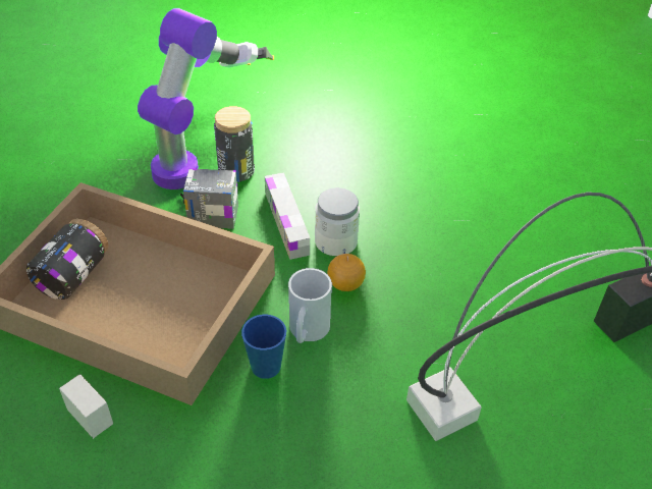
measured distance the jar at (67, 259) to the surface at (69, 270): 0.02 meters
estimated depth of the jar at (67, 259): 1.37 meters
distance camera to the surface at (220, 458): 1.21 meters
